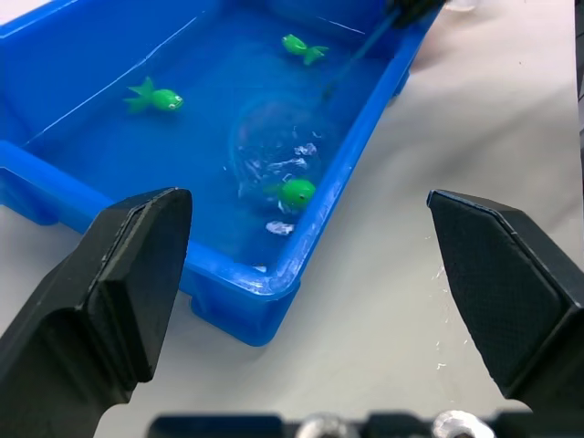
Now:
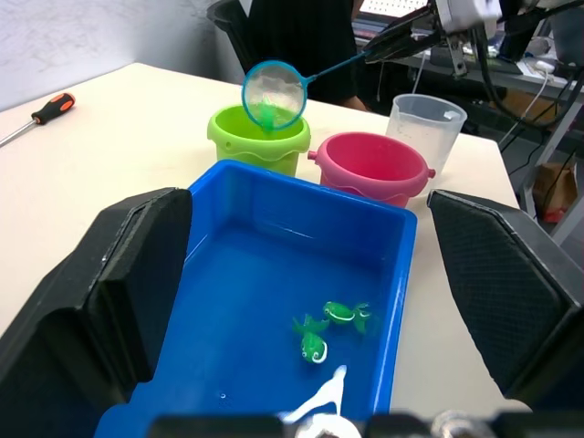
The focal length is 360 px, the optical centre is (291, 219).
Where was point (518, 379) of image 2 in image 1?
on the gripper
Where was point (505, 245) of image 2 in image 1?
on the gripper
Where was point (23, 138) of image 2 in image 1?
out of view
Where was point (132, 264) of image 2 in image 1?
on the gripper
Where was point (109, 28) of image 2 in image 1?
out of view
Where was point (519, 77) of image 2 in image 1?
out of view
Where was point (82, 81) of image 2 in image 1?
out of view
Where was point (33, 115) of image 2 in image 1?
out of view
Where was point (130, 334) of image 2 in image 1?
on the gripper
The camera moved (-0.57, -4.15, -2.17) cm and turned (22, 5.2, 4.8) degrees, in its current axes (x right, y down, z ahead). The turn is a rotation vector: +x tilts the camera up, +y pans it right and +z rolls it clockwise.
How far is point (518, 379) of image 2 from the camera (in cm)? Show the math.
Match in image 1: it moves with the camera, so can't triangulate
Depth by eye ≈ 6.6 cm
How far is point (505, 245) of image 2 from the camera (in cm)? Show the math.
Match in image 1: it moves with the camera, so can't triangulate
Depth by eye ≈ 6.7 cm
